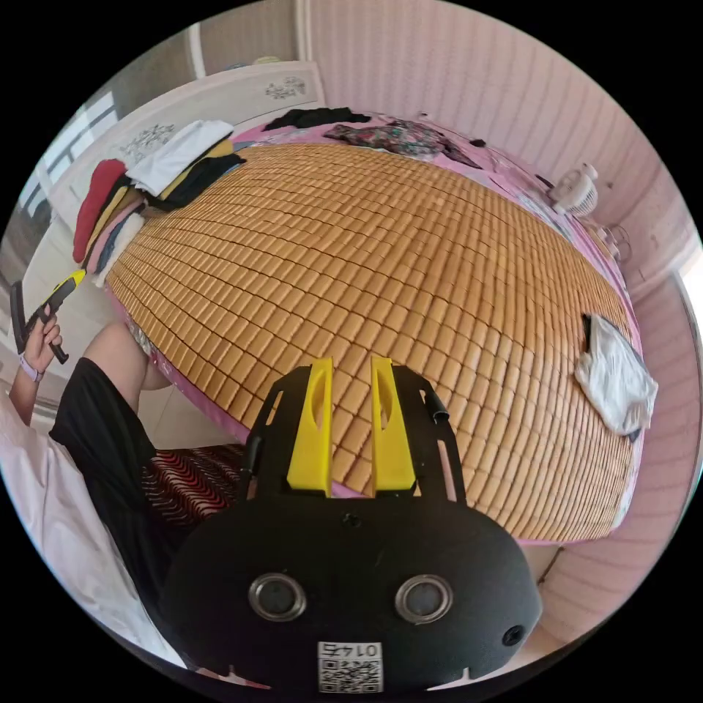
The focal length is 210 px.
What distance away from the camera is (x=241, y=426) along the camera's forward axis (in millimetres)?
241

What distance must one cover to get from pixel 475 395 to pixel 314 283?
284 millimetres

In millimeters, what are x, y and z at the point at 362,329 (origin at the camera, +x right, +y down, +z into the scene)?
(16, -40, 278)

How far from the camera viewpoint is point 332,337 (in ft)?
0.903

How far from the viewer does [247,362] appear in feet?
0.865

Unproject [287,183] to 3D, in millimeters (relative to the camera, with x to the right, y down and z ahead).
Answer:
(-167, -467, 417)

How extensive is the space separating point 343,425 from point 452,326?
20.7 cm

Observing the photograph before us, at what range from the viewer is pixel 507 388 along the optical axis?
0.250 m

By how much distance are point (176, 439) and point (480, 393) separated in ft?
4.012

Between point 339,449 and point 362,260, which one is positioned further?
point 362,260

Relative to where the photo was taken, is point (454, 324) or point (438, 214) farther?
point (438, 214)

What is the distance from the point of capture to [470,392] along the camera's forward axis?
0.250 meters

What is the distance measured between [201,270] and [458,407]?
499mm

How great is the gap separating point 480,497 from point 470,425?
103mm

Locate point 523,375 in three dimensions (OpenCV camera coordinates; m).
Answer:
(0.269, 0.026, 0.253)

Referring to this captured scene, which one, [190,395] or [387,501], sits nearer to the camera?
[387,501]

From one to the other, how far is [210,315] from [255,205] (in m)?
0.317

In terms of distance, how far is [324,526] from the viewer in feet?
0.139

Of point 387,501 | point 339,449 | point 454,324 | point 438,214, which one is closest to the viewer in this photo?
point 387,501

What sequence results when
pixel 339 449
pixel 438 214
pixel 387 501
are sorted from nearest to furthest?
pixel 387 501 → pixel 339 449 → pixel 438 214

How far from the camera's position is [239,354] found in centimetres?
26.8

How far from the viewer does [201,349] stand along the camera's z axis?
0.272 meters

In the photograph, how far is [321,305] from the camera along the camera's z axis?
0.950 feet
